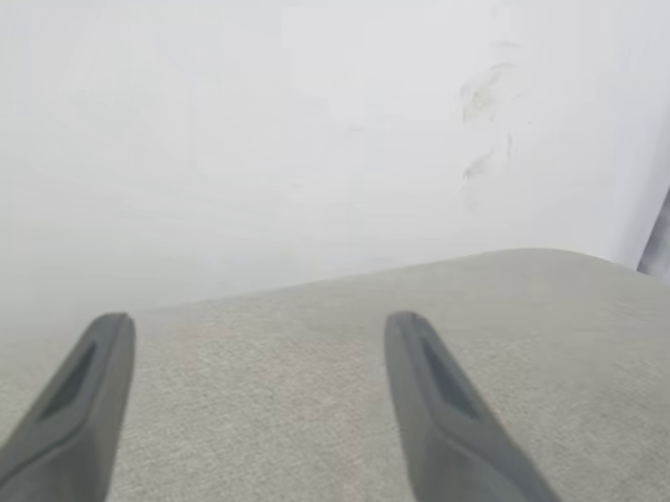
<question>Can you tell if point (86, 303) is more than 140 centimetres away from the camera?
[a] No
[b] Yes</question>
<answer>[a] No</answer>
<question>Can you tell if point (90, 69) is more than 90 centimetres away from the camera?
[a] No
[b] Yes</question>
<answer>[a] No</answer>
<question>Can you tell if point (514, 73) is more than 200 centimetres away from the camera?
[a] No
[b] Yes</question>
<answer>[a] No</answer>
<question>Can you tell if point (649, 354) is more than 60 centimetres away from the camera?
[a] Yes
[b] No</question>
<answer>[b] No</answer>
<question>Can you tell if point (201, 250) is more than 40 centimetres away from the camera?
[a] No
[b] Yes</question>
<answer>[b] Yes</answer>
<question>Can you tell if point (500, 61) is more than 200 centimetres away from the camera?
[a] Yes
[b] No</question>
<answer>[b] No</answer>
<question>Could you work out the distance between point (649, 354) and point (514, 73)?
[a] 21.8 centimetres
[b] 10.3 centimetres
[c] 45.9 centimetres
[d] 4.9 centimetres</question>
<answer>[c] 45.9 centimetres</answer>
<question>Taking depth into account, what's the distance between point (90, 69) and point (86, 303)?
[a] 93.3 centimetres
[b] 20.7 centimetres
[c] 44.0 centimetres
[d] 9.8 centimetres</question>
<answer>[b] 20.7 centimetres</answer>
